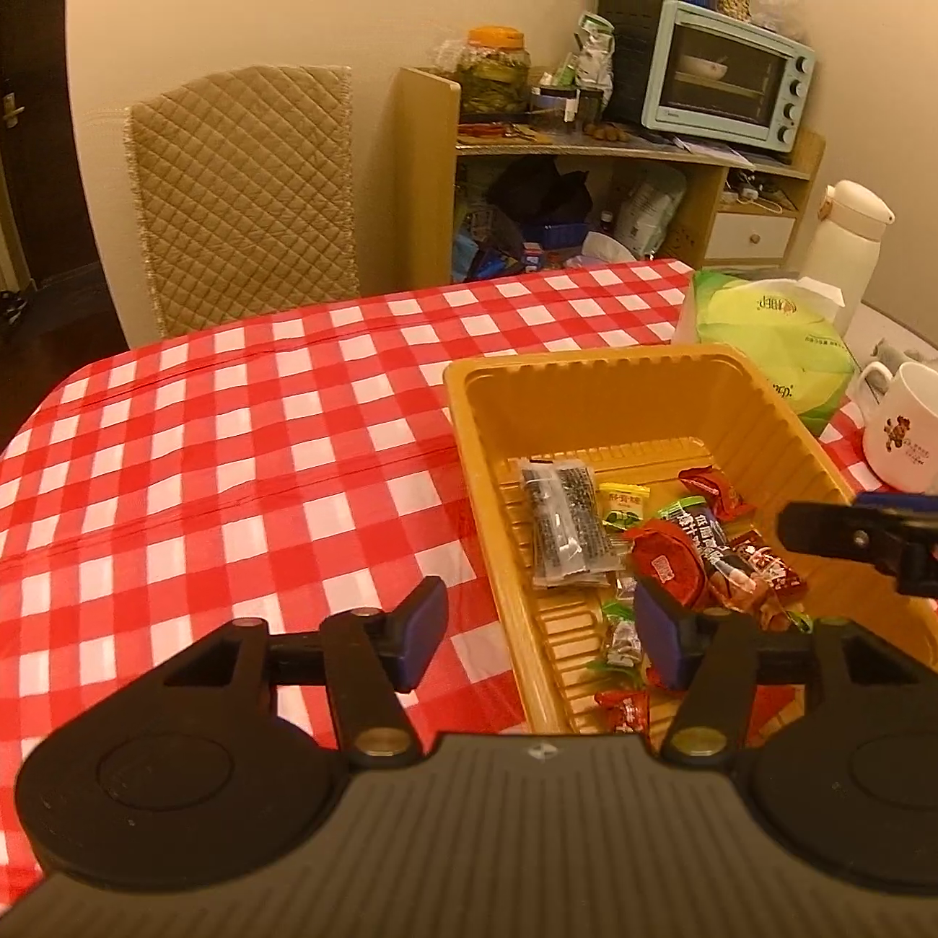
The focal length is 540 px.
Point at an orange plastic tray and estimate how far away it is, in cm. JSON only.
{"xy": [641, 415], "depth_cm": 36.9}
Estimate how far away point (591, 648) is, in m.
0.268
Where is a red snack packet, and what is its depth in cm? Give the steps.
Pixel: (706, 480)
Endpoints: (692, 468), (740, 516)
Apparent span = √((740 − 692)² + (516 − 468)²) = 68 px
Actual span ≈ 4.5 cm
Distance = focal length × actual span / apparent span = 540 × 4.5 / 68 = 35.7 cm
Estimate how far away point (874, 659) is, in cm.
7.7
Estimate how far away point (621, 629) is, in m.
0.262
